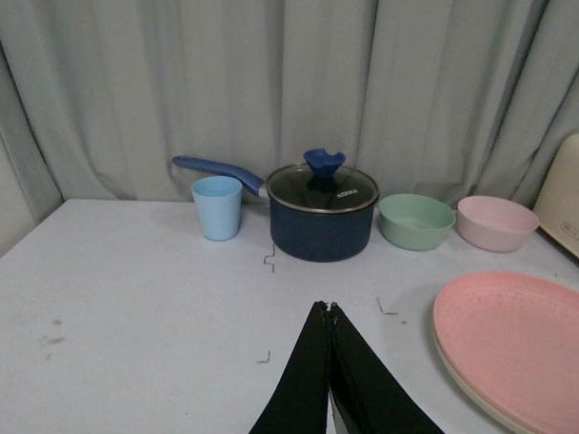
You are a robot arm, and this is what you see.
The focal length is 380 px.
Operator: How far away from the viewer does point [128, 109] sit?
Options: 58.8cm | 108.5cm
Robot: 58.8cm
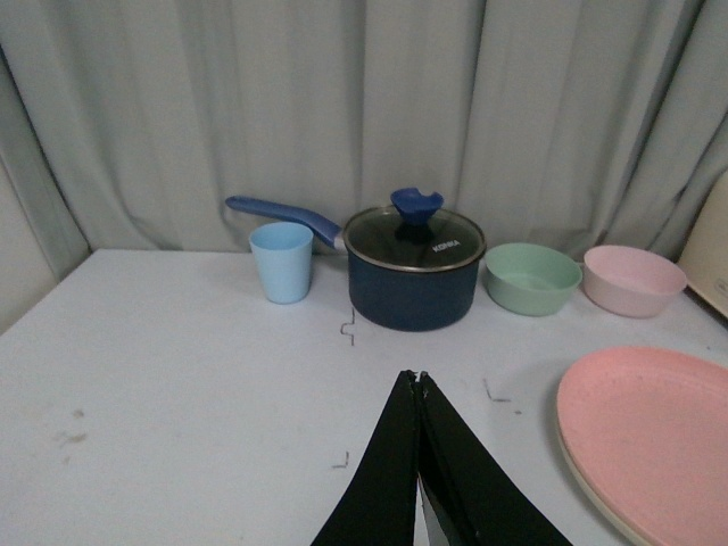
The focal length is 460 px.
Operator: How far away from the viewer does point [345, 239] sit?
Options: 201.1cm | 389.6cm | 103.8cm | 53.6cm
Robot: 53.6cm
